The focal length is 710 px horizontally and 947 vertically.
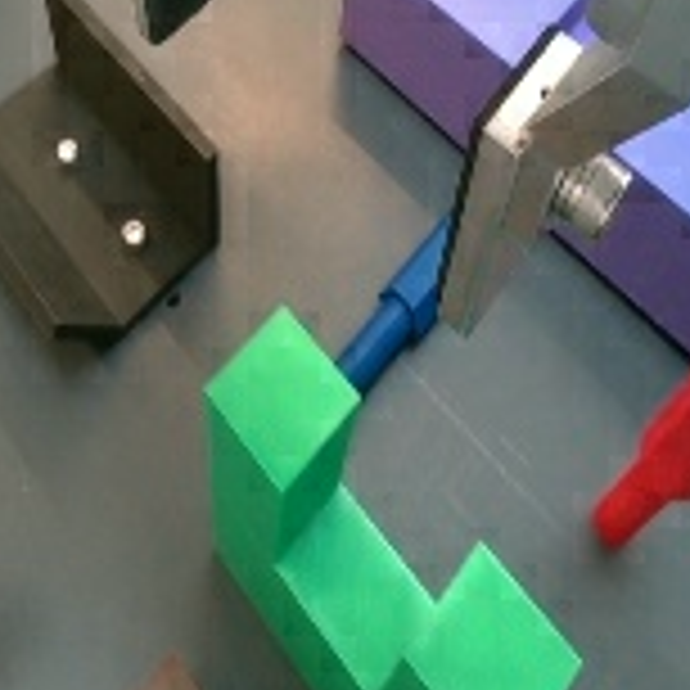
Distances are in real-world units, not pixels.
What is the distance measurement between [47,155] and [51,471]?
0.120 meters

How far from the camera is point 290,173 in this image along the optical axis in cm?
34.5

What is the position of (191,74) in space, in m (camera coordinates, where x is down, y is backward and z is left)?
(-0.108, -0.362, 0.082)

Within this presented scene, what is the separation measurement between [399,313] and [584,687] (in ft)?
0.411

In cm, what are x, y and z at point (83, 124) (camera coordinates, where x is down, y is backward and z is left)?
(-8.2, -33.3, 13.0)

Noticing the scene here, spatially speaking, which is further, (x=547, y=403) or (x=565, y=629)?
(x=547, y=403)

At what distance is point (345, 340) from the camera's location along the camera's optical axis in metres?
0.314

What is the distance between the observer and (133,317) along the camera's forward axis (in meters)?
0.297

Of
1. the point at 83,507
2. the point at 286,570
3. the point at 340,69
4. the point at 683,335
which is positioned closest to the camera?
the point at 286,570

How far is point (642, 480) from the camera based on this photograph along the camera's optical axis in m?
0.260

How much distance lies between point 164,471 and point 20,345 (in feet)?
0.256

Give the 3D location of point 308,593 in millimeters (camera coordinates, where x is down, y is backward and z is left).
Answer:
(56, -217, 11)

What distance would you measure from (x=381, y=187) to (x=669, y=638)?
0.613ft

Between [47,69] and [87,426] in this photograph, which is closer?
[87,426]

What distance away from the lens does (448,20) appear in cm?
32.6

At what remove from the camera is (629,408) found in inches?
12.61

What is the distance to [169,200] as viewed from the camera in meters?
0.321

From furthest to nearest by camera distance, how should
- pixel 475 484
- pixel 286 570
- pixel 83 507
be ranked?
1. pixel 475 484
2. pixel 83 507
3. pixel 286 570

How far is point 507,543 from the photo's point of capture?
0.950 feet

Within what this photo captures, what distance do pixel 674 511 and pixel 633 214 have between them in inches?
3.70

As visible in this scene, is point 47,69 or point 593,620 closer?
point 593,620

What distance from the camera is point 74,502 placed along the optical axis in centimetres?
27.0

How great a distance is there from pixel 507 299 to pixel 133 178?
0.593 ft
